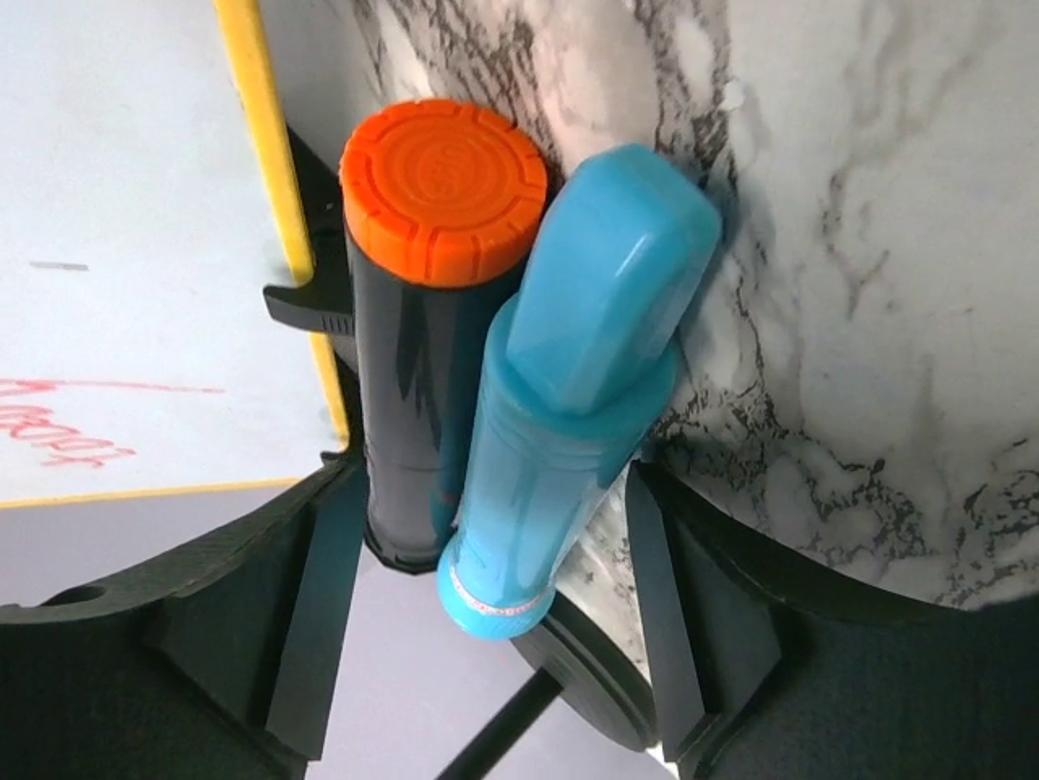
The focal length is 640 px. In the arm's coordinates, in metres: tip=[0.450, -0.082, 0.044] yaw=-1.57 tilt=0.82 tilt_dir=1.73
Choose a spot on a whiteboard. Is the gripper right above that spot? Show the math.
Whiteboard: at (150, 374)
Spot straight below the gripper: (496, 478)
Gap right in the picture: about -0.121 m
Gap up in the picture: about -0.036 m, ignoring height (the point only appears above the landing spot because of the viewpoint)
Picture right, in the arm's axes = (cos(yaw), sin(yaw)) = (cos(-1.57), sin(-1.57)) = (0.001, -1.000)
Picture up, in the arm's axes = (-sin(yaw), cos(yaw)) = (1.000, 0.001)
Move = gap right * picture right + gap up * picture up = -0.121 * (0.001, -1.000) + (-0.036) * (1.000, 0.001) = (-0.036, 0.121) m
New position = tip + move = (0.450, -0.082) + (-0.036, 0.121) = (0.414, 0.039) m
Length of the move = sqrt((-0.036)^2 + 0.121^2) = 0.126 m
Lined up (within 0.02 m)? 0.126 >= 0.02, so no
